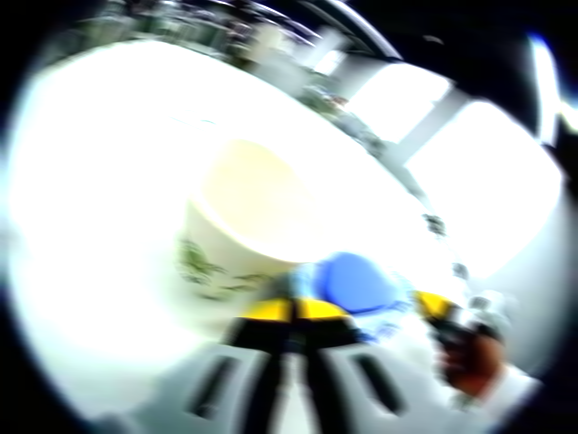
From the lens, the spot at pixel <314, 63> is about 163 inches away.
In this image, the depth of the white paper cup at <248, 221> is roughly 4 inches.
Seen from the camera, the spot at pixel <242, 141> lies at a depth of 4 inches.
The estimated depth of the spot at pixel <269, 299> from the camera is 5 inches.
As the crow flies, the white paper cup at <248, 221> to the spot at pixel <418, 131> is 122 inches.
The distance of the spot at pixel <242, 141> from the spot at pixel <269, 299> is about 4 inches.
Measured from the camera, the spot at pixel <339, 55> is 173 inches away.
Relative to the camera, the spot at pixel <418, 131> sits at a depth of 88 inches.
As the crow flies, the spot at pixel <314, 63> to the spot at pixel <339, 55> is 49 inches.
